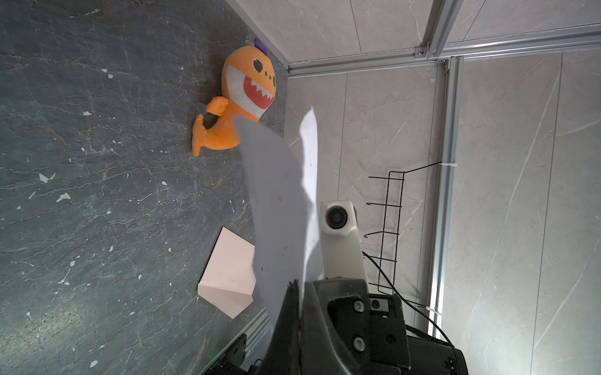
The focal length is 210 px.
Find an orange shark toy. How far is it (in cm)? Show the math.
Location: (249, 73)
Endpoints: (214, 149), (266, 47)
Apparent span = √((266 − 214)² + (149 − 47)²) = 114 px
Physical span ≈ 21.8 cm
Distance from the camera = focal length × physical span / apparent span = 210 × 21.8 / 114 = 40.2 cm
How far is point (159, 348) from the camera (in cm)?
34.5
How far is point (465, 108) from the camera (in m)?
0.566
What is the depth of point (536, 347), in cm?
50.5
